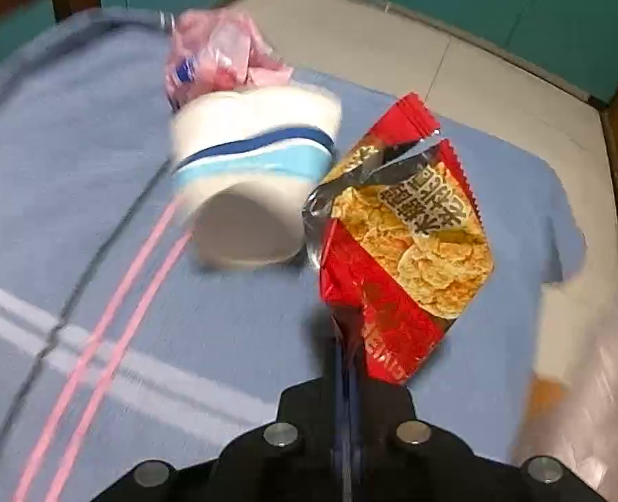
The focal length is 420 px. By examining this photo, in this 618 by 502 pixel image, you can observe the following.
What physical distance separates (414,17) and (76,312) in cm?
139.3

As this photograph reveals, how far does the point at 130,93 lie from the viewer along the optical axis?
262 mm

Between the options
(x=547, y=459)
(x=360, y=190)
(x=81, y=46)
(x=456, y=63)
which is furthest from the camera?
(x=456, y=63)

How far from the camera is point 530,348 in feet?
0.61

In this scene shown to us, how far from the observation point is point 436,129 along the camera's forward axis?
132 millimetres

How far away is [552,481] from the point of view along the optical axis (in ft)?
0.19

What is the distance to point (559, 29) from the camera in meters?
1.02

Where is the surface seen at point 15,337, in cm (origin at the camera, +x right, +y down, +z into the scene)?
(-14.2, 4.2, 16.3)

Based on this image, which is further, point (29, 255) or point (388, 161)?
point (29, 255)

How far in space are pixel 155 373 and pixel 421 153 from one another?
0.14 m

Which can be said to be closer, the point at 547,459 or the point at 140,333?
the point at 547,459

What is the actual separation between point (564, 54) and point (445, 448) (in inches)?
56.86

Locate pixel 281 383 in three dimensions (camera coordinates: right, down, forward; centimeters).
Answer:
(-1.2, 5.5, 16.9)

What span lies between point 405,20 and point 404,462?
4.744 ft

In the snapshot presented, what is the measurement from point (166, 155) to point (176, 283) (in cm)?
8.5

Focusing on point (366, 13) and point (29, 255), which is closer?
point (29, 255)

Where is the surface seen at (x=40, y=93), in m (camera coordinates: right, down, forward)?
(-0.207, -0.117, 0.257)

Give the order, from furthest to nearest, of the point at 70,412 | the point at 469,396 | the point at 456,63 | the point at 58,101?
1. the point at 456,63
2. the point at 58,101
3. the point at 469,396
4. the point at 70,412

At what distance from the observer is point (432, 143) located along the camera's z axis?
0.429ft

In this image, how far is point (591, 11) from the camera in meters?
0.91

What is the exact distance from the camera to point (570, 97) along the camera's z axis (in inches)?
45.88

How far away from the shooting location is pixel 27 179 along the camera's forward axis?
0.21m

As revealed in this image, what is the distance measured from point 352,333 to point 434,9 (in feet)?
4.55
